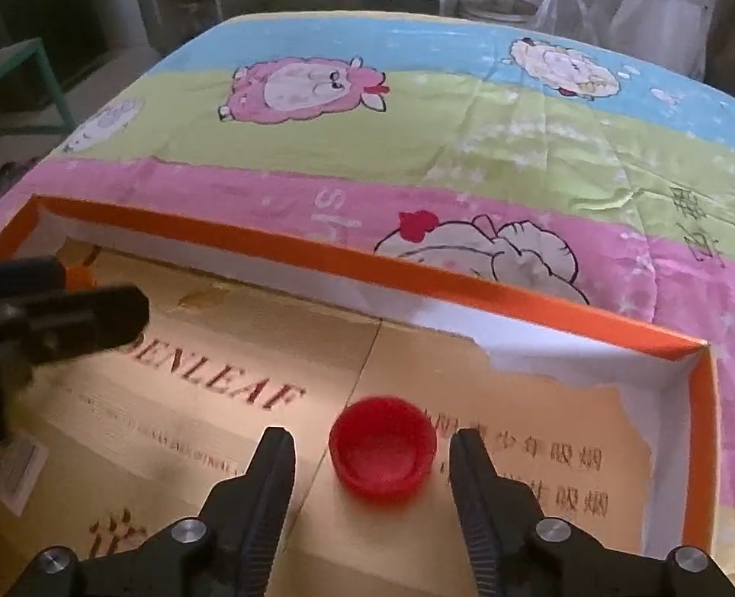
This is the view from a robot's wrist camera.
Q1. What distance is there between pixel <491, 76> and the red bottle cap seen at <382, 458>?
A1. ~27.3 centimeters

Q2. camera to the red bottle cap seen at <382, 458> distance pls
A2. ~13.4 centimeters

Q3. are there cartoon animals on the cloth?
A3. yep, there are a few

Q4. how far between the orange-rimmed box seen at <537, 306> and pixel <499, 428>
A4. ~4.0 centimeters

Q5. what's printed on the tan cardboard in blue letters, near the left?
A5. the letters are dark red, not blue, and the part you can read says "enleaf"

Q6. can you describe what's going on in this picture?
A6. a gripper with two black fingers is lined up around a small red round object in a shallow box with an orange rim. the box is lined with tan cardboard that has printing on it, and it sits on a colorful striped cloth with cartoon sheep. the background is dim and cluttered.

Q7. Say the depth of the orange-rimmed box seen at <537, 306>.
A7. ~13.9 centimeters

